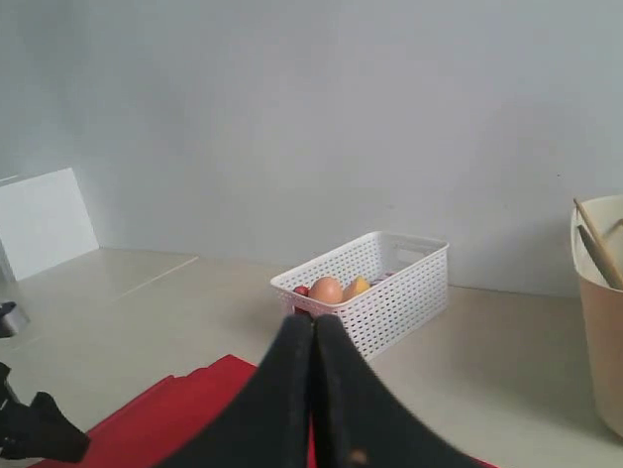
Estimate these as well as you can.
The distance from the flat white panel located at (39, 223) to the spot at (56, 151) is 22.5 cm.
Depth-wise, of the spot at (158, 163) and the flat white panel located at (39, 223), the nearer is the spot at (158, 163).
The spot at (223, 209) appears at a camera distance of 103.2 cm.
The spot at (330, 440) lies at roughly 7.3 cm from the camera.
From where the picture was taken, the spot at (176, 388) is about 58.0 cm away.
The spot at (239, 96) and the spot at (56, 151) differ in depth, and the closer of them is the spot at (239, 96).
The estimated depth of the spot at (539, 98) from the camera is 59.4 cm.
Straight-line distance, the spot at (539, 98) to the spot at (176, 388): 55.4 cm.
